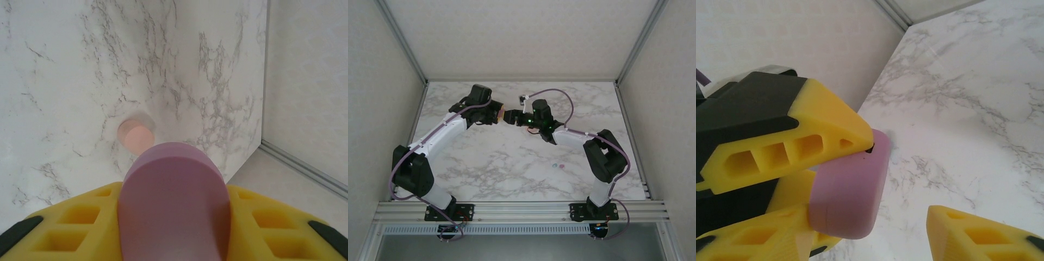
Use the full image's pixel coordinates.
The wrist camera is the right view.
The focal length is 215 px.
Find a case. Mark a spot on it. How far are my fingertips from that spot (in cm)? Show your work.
Where the fingertips would meet: at (870, 213), depth ≈ 9.3 cm
Case: at (851, 185), depth ≈ 8.2 cm
Ahead = object depth - fingertip depth = 8.2 - 9.3 = -1.1 cm
Right of the fingertips ≈ -0.8 cm
Down from the fingertips ≈ -1.5 cm
Total distance = √(ahead² + right² + down²) = √((-1.1)² + (-0.8)² + (-1.5)²) = 2.0 cm
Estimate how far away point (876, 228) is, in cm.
33.9
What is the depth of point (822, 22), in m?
0.570
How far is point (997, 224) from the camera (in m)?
0.071
